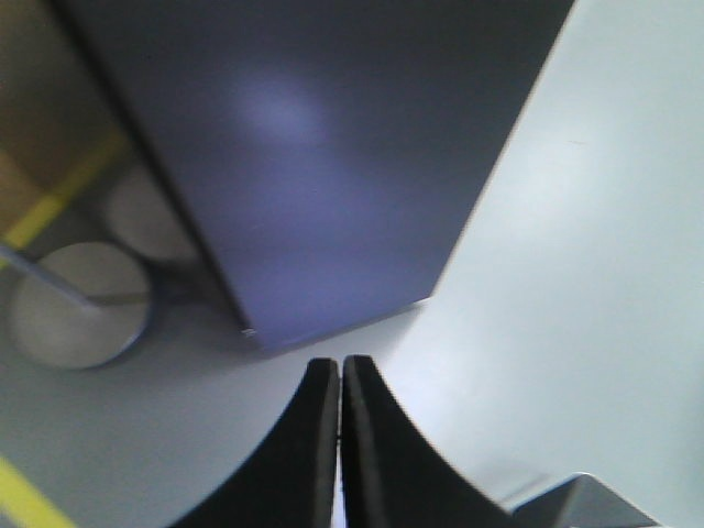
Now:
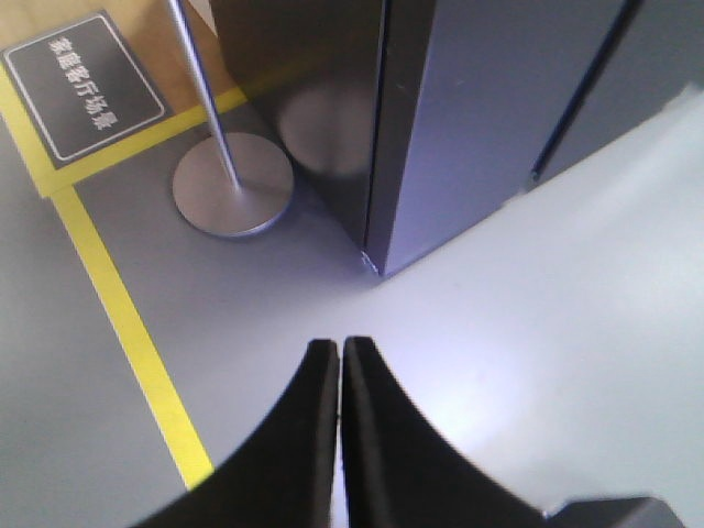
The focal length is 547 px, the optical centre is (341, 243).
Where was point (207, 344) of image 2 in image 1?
[113, 494]
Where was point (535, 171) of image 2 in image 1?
hidden
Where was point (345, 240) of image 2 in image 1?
[223, 320]
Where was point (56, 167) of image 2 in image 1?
out of view
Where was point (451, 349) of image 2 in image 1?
hidden
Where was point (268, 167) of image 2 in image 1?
[114, 274]
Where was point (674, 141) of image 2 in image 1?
hidden
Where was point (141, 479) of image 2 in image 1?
out of view
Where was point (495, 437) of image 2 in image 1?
hidden
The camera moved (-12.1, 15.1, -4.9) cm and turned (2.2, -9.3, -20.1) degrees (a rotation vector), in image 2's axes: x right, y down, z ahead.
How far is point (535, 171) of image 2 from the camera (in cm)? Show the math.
Match in image 1: hidden, so can't triangulate
Estimated depth ≈ 124.3 cm
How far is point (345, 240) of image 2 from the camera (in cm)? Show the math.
Match in image 1: (223, 320)
Lens distortion: small
Corrected for the turn = (223, 320) rotated by (-2.2, 9.3, 20.1) degrees = (289, 310)
Disparity in y = 310 − 240 = 70 px
Pixels from centre = 310 − 243 = 67 px
Depth = (focal length × move down − pixels from centre × move ahead) ÷ disparity = (547 × 15.1 − 67 × (-4.9)) ÷ 70 = (8259.7 − (-328.3)) ÷ 70 = 8588 ÷ 70 = 122.7 cm
